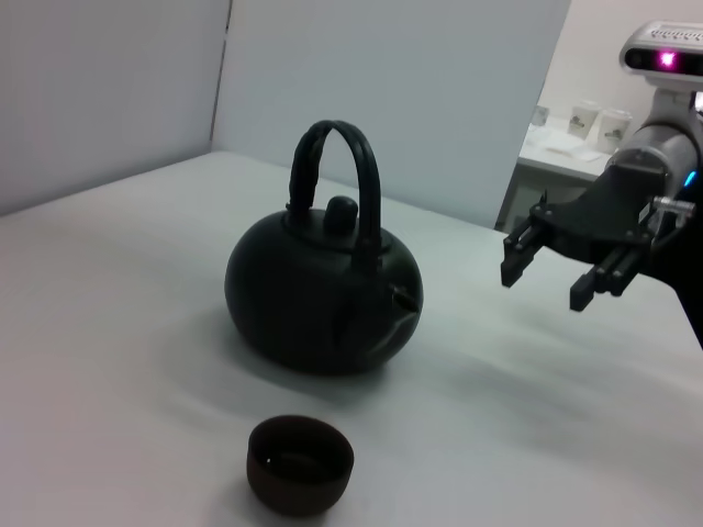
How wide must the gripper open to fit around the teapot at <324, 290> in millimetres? 118 mm
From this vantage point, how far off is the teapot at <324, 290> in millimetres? 396 mm
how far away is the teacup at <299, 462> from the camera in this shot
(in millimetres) 351 mm
